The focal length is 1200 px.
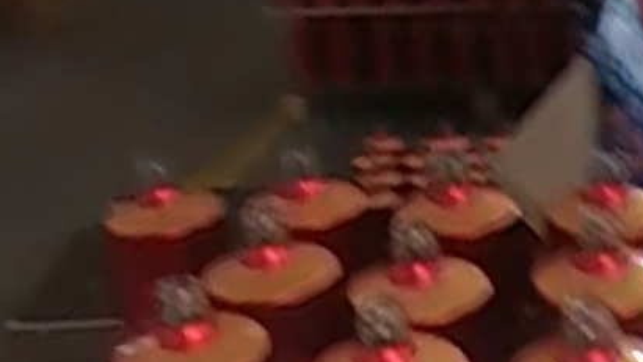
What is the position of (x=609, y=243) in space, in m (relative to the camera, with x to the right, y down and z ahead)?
(0.163, 0.036, 0.668)

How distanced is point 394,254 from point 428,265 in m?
0.021

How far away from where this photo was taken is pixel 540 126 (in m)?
1.455

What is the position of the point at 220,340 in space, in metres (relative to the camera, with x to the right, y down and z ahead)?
(-0.053, 0.085, 0.650)

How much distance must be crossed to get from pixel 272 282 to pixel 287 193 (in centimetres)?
10.7

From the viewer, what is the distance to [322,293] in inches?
28.05

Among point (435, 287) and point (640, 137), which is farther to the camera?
point (640, 137)

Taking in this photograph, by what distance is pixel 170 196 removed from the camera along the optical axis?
82.8 cm

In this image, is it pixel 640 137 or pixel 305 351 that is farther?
pixel 640 137

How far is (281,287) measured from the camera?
0.720 metres

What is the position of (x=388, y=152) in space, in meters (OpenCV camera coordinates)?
(0.113, -0.048, 2.038)

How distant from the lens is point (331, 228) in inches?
32.06

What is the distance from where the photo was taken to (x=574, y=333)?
56.8 cm

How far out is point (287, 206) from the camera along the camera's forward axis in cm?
79.3

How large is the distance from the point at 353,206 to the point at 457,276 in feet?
0.496

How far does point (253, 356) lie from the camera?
2.136 ft

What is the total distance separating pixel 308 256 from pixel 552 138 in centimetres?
78.1

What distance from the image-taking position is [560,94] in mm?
1449

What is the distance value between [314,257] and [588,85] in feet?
2.592

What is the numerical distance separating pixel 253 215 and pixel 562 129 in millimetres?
777
